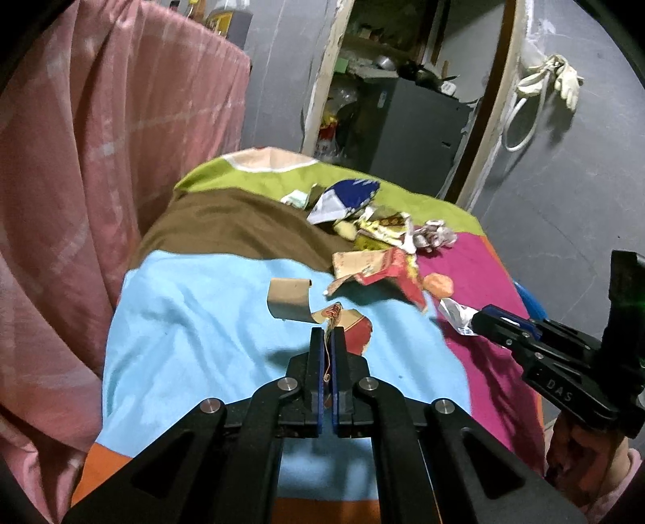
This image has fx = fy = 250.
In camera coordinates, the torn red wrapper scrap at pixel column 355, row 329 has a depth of 4.7 inches.
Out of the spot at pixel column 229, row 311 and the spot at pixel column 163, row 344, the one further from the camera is the spot at pixel column 229, row 311.
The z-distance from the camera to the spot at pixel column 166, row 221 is 7.4 inches.
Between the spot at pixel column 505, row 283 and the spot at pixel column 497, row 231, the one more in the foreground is the spot at pixel column 505, row 283.
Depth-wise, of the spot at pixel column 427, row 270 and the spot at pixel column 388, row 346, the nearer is the spot at pixel column 388, row 346.
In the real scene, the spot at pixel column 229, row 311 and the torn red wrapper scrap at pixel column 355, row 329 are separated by 3.4 inches, point to point.
